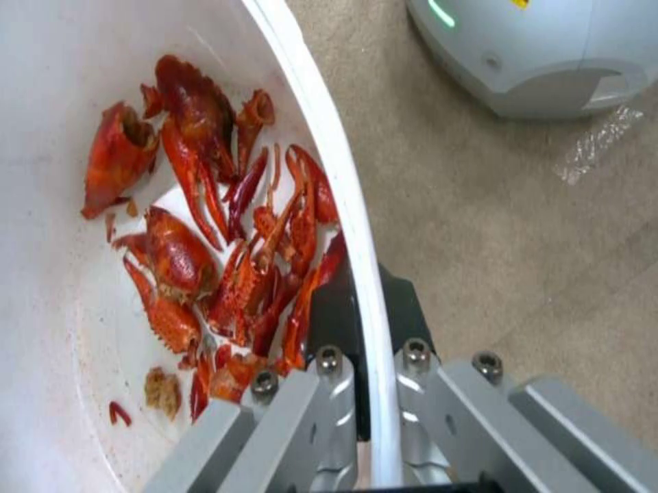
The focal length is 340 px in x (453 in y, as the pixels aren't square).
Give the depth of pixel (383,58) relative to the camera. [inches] I'd say 31.9 inches.
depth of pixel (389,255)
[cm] I'd estimate 76.7 centimetres.
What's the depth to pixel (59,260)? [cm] Estimated at 19.4 centimetres.
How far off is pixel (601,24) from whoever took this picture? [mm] About 454 millimetres from the camera.
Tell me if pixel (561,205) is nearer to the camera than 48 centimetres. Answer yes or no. No
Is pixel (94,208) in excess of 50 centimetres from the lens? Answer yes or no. No
